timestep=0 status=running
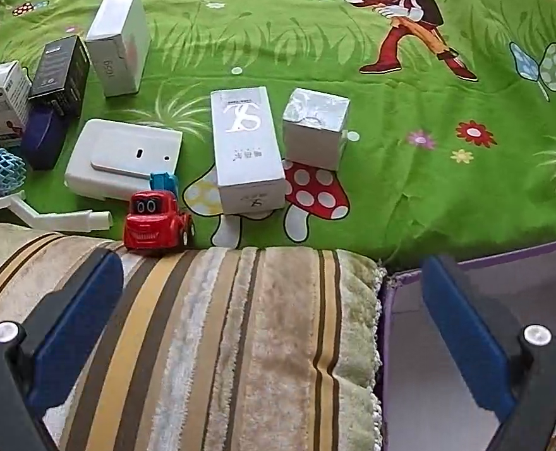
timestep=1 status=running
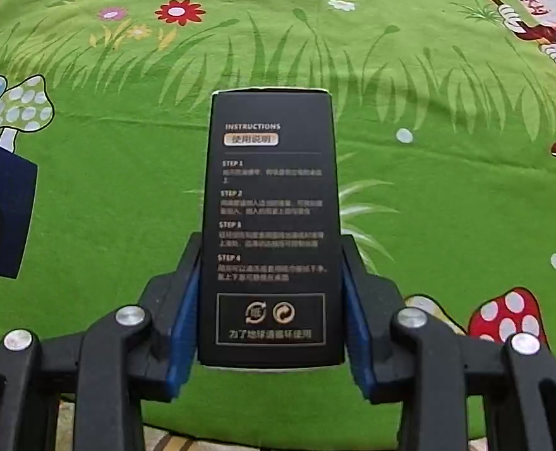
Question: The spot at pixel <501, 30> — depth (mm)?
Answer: Looks like 258 mm.

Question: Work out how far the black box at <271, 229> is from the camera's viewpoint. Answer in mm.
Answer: 104 mm or so.

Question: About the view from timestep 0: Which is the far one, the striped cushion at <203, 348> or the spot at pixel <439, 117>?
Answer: The spot at pixel <439, 117> is the farther one.

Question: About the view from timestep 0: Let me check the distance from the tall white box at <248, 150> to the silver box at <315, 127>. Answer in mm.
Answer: Approximately 45 mm.

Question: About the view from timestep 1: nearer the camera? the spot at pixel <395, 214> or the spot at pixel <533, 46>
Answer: The spot at pixel <395, 214> is the nearer one.

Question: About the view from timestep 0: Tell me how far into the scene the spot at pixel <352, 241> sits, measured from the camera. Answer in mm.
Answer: 253 mm or so.

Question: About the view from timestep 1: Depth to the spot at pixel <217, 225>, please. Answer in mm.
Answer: It's roughly 104 mm from the lens.

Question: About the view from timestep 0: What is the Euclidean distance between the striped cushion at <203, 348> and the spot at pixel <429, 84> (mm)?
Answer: 291 mm or so.

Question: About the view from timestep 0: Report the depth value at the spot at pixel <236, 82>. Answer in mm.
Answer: Depth: 324 mm.

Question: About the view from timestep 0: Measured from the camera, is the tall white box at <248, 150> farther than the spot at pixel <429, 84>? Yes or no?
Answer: no

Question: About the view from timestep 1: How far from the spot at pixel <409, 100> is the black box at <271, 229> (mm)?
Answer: ~168 mm

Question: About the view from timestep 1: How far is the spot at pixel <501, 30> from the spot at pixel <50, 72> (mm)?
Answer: They're about 363 mm apart.

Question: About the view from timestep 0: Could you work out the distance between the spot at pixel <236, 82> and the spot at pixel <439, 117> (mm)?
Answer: I'd say 179 mm.

